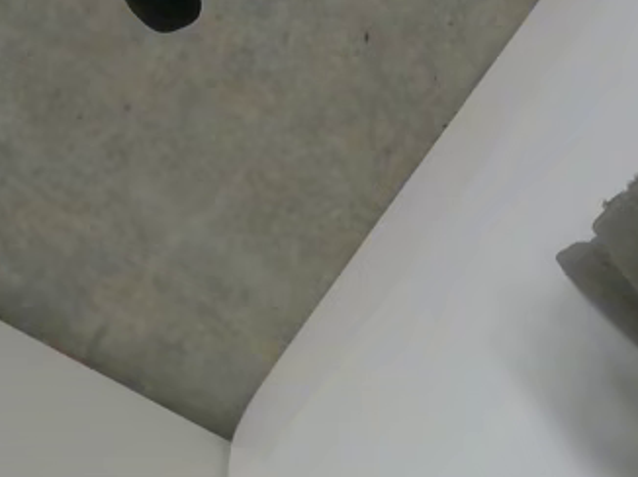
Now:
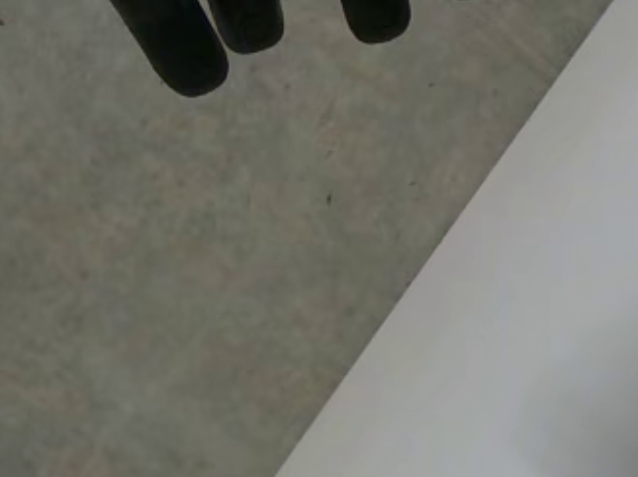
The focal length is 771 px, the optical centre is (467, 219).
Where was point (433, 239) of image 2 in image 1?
[470, 81]
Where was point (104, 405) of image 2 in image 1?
[151, 236]
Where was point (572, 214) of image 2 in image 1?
[616, 34]
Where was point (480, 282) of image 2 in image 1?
[519, 111]
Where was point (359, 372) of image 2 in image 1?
[396, 209]
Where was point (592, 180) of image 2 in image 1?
[637, 1]
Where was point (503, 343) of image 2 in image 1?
[544, 157]
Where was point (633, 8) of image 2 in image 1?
out of view
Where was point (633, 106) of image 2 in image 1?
out of view
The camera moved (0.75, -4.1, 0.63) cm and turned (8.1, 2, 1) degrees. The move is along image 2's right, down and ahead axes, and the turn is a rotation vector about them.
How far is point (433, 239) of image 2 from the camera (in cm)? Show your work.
Match in image 1: (470, 81)
Lens distortion: small
Corrected for the turn = (470, 81) rotated by (-8.1, -2, -1) degrees = (442, 192)
Disparity in y = 192 - 239 = -47 px
Pixels from centre = 192 - 219 = -27 px
Depth = (focal length * move down - pixels from centre * move ahead) / disparity = (771 * (-4.1) - (-27) * 0.63) / (-47) = (-3161.1 - (-17.01)) / (-47) = -3144.09 / (-47) = 66.9 cm
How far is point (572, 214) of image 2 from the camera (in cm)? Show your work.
Match in image 1: (616, 34)
Lens distortion: small
Corrected for the turn = (616, 34) rotated by (-8.1, -2, -1) degrees = (583, 145)
Disparity in y = 145 - 214 = -69 px
Pixels from centre = 145 - 219 = -74 px
Depth = (focal length * move down - pixels from centre * move ahead) / disparity = (771 * (-4.1) - (-74) * 0.63) / (-69) = (-3161.1 - (-46.62)) / (-69) = -3114.48 / (-69) = 45.1 cm
